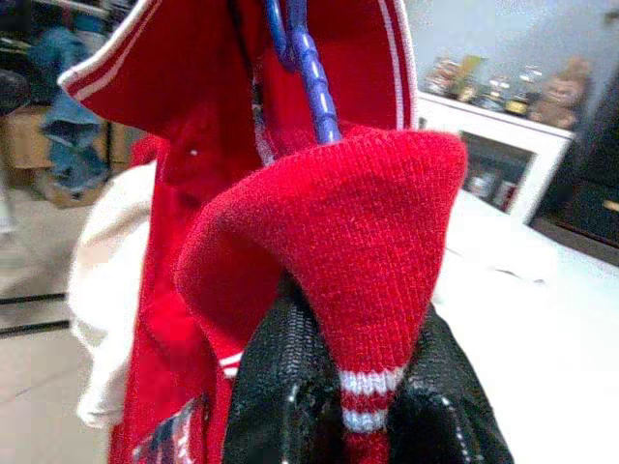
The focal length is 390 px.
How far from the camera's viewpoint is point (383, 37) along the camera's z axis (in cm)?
11.9

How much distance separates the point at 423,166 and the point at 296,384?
0.117 ft

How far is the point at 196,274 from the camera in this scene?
3.76 inches

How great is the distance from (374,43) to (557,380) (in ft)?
1.317

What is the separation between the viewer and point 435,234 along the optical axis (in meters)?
0.058

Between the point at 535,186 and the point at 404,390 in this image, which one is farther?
the point at 535,186

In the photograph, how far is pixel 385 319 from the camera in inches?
2.24

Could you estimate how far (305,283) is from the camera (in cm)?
6.1

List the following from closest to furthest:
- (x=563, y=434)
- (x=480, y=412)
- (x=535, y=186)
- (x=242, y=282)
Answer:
(x=480, y=412) < (x=242, y=282) < (x=563, y=434) < (x=535, y=186)

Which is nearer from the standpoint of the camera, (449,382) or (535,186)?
(449,382)

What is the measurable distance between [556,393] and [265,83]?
39.0 cm

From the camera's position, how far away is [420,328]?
0.217ft

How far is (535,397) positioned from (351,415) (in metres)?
0.376

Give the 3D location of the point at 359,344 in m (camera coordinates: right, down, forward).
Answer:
(0.008, 0.017, 0.058)

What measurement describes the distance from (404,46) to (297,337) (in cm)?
9.8

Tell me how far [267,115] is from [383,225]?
0.108 m

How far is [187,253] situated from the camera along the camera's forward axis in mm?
94

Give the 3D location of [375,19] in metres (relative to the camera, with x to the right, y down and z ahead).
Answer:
(0.020, -0.063, 0.117)

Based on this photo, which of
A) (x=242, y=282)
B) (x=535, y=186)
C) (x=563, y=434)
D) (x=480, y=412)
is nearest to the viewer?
(x=480, y=412)

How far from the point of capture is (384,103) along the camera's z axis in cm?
12.7

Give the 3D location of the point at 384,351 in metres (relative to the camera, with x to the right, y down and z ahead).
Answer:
(0.011, 0.018, 0.057)

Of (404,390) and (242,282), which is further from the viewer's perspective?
(242,282)

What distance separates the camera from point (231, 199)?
6.8 centimetres
